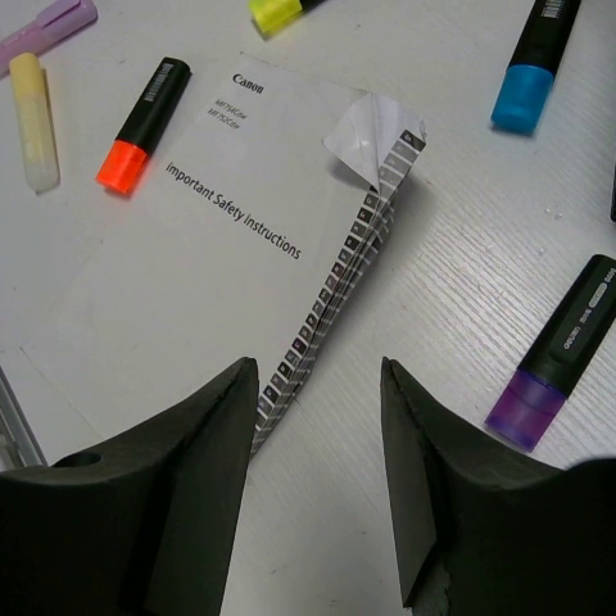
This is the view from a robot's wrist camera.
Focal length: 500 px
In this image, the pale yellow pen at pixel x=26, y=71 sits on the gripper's left.
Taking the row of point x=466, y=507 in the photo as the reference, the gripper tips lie above it.
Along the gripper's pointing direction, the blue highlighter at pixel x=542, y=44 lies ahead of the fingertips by 22.1 cm.
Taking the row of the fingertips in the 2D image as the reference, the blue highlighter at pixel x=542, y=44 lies above it.
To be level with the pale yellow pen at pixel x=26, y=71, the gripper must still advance 31.3 cm.
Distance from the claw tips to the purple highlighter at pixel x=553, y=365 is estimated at 14.7 cm.
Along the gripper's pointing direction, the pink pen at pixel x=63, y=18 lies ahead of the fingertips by 35.5 cm.
